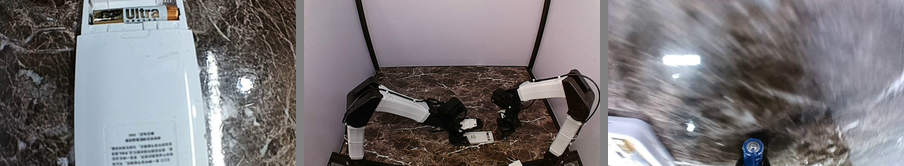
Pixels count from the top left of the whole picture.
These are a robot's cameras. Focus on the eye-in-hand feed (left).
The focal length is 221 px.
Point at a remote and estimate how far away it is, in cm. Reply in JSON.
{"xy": [133, 115], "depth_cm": 8.8}
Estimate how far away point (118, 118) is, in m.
0.087
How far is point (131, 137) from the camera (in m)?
0.085
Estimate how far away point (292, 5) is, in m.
0.126
